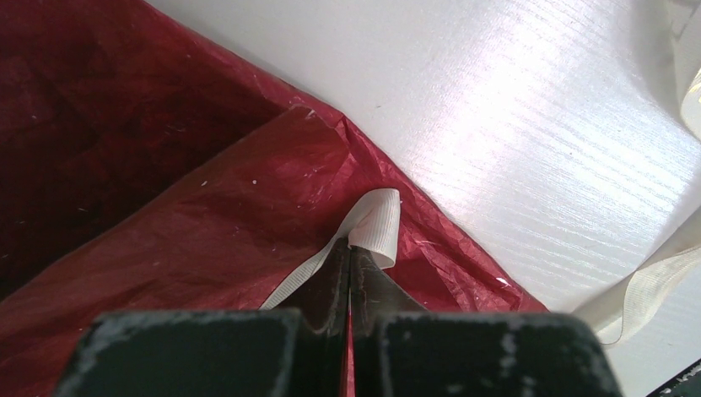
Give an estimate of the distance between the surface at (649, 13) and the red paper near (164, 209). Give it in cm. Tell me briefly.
About 17.2 centimeters, straight-line.

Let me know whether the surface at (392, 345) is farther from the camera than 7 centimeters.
no

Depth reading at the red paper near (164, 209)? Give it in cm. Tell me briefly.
That's 12.9 centimeters.

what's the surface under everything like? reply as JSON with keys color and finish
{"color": "white", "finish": "slightly glossy"}

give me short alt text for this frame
A dark gripper holds a looped off-white ribbed strap over crinkled dark red sheet material on a pale surface.

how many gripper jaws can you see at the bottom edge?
There are two gripper jaws.

